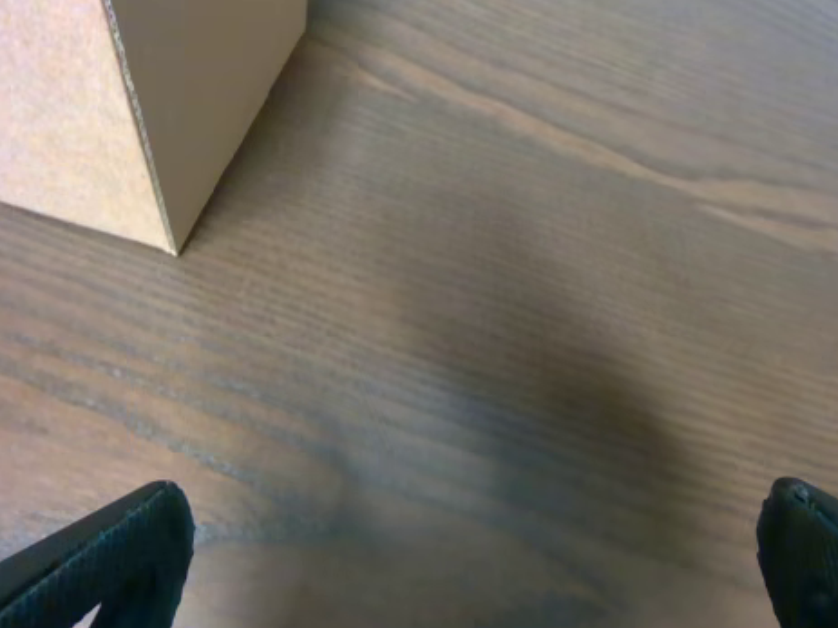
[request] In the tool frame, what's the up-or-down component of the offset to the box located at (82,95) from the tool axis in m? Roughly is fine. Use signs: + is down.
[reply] -0.06
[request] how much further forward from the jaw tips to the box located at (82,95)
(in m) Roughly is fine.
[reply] 0.08
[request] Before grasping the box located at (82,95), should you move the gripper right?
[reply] No
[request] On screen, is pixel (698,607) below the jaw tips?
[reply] Yes
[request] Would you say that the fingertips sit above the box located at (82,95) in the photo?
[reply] No
